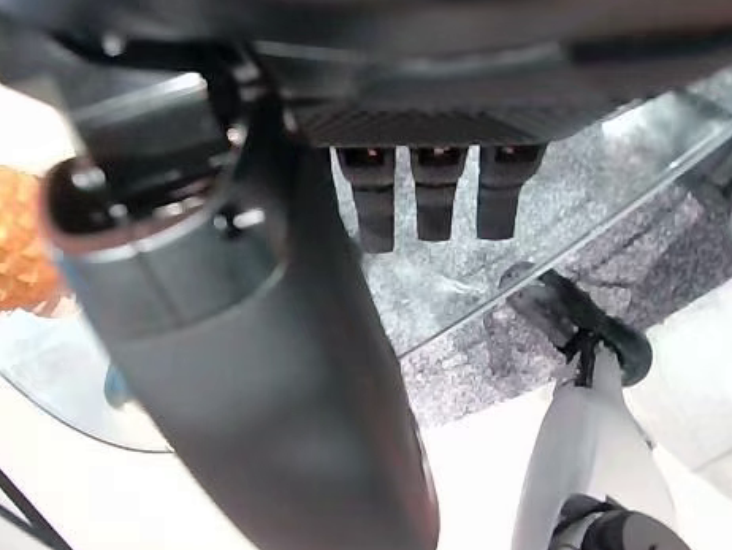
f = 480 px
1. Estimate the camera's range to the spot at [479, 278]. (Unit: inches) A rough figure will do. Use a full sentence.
From the viewpoint of this photo, the spot at [479, 278] is 9 inches away.
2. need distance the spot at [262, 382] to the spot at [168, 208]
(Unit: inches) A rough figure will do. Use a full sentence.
The distance of the spot at [262, 382] from the spot at [168, 208] is about 1 inch.
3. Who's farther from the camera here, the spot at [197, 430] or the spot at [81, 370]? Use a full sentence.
Comparing the spot at [197, 430] with the spot at [81, 370], the object at greater depth is the spot at [81, 370].
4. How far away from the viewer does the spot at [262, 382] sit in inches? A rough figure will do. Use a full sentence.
The picture puts the spot at [262, 382] at a depth of 2 inches.
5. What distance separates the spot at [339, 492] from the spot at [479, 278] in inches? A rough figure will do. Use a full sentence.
The spot at [479, 278] lies at a distance from the spot at [339, 492] of about 6 inches.
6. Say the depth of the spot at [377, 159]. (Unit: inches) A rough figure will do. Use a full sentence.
The distance from the camera to the spot at [377, 159] is 5 inches.
